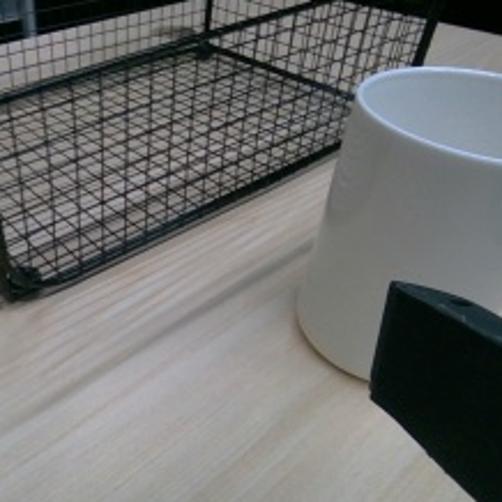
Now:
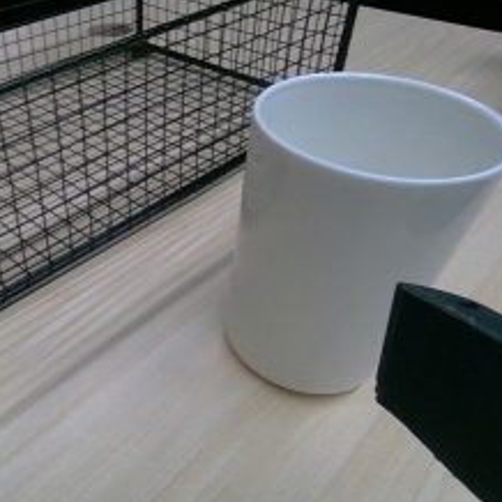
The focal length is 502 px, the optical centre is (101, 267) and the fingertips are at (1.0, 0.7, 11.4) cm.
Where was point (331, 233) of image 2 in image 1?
[429, 217]
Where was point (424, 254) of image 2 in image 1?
out of view
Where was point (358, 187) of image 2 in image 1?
[465, 169]
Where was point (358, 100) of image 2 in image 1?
[462, 93]
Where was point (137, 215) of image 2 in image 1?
[207, 205]
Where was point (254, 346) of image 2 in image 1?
[327, 334]
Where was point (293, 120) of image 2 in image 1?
[397, 107]
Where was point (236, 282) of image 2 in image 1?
[314, 269]
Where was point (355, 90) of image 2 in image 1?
[460, 85]
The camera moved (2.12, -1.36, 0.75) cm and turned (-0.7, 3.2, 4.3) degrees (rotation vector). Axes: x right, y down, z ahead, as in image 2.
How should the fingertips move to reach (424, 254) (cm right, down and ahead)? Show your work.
In image 1: out of view, so can't triangulate
Depth by eye ~ 14.1 cm
Right of the camera = (x - centre x) * depth / focal length = (424 - 101) * 14.1 / 502 = 9.1 cm
Down from the camera = (y - centre y) * depth / focal length = (254 - 267) * 14.1 / 502 = -0.4 cm
From the fingertips = (right, down, depth) - fingertips = (9.1, -0.4, 14.1) - (1.0, 0.7, 11.4) = (8.1, -1.1, 2.7) cm
Between the fingers? no
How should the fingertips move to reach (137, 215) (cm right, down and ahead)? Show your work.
In image 1: (207, 205)
Lens distortion: small
With the camera's turn undone = (207, 205) rotated by (0.7, -3.2, -4.3) degrees = (173, 193)
Disparity in x = 173 - 137 = 36 px
Pixels from centre = 173 - 101 = 72 px
Depth = (focal length * move right - pixels from centre * move ahead) / disparity = (502 * 2.12 - 72 * 0.75) / 36 = (1064.24 - 54) / 36 = 1010.24 / 36 = 28.1 cm
Right of the camera = (x - centre x) * depth / focal length = (137 - 101) * 28.1 / 502 = 2.0 cm
Down from the camera = (y - centre y) * depth / focal length = (215 - 267) * 28.1 / 502 = -2.9 cm
From the fingertips = (right, down, depth) - fingertips = (2.0, -2.9, 28.1) - (1.0, 0.7, 11.4) = (1.0, -3.6, 16.7) cm
Between the fingers? no
